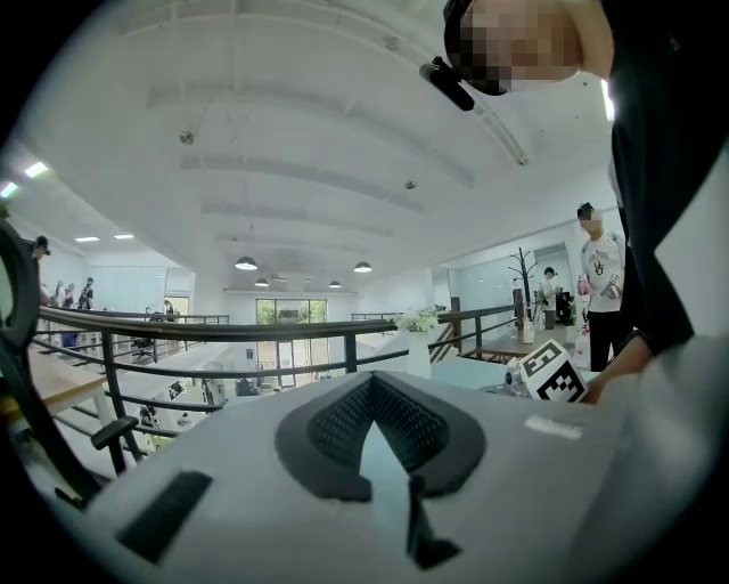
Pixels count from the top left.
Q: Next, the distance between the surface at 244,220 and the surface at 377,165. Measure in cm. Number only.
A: 361.8
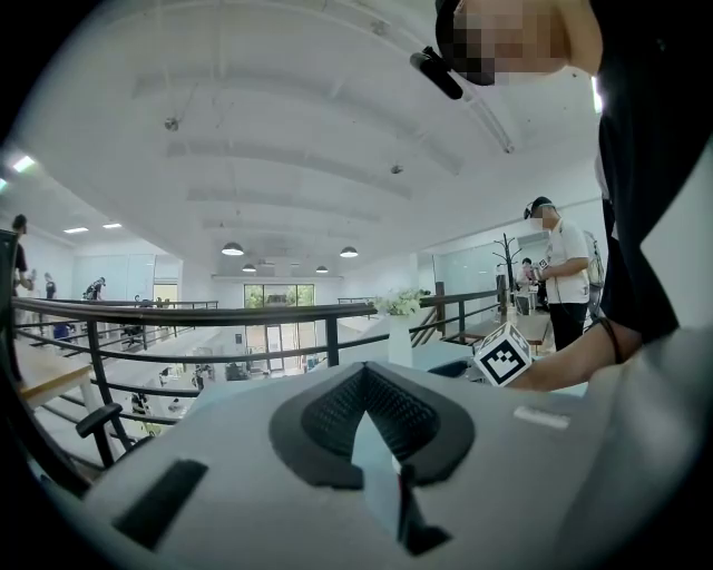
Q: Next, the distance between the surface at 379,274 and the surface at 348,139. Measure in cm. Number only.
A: 396.6
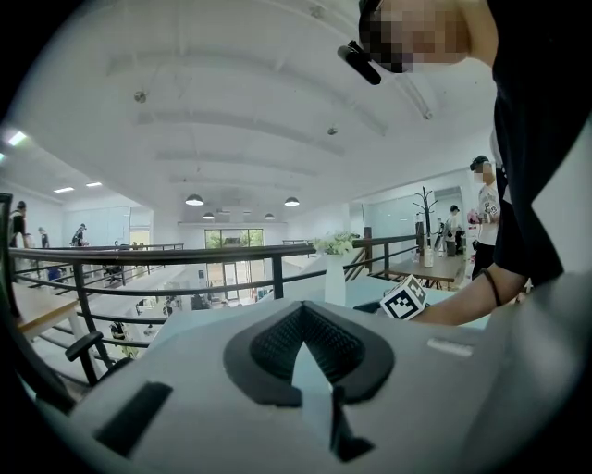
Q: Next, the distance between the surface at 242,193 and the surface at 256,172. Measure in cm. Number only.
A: 160.6
